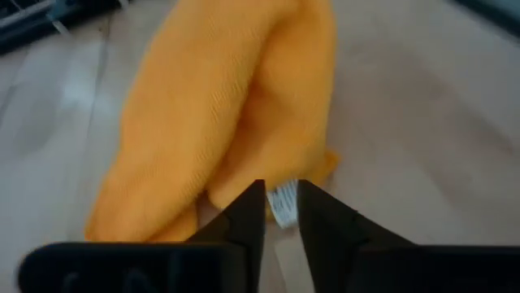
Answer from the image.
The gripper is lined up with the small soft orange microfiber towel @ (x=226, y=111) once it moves 27 mm left and 29 mm up.
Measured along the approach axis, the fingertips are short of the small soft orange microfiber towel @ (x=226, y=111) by 28 mm.
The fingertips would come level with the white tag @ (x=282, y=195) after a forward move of 25 mm.
